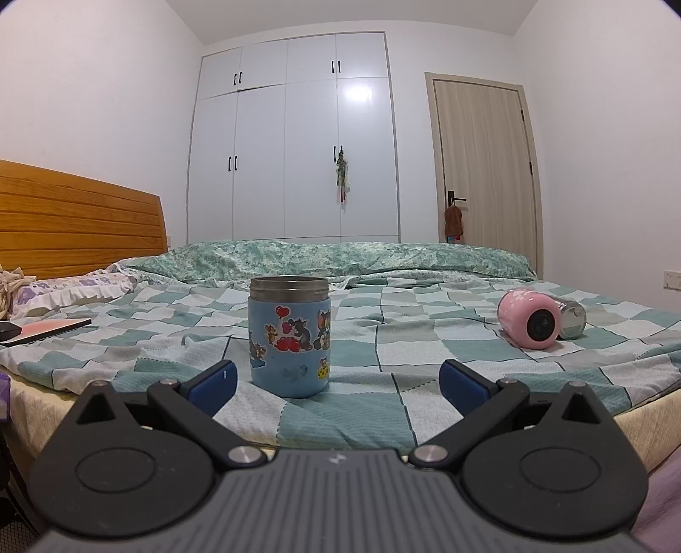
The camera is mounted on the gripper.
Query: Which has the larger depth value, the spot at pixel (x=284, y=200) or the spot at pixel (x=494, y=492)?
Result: The spot at pixel (x=284, y=200)
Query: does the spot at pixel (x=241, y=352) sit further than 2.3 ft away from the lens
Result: Nope
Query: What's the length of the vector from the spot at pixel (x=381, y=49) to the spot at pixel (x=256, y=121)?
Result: 4.2 ft
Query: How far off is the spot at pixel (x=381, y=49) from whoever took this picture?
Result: 7.3 ft
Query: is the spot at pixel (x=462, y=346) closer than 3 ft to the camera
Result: Yep
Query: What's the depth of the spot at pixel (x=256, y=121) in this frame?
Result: 7.7 ft
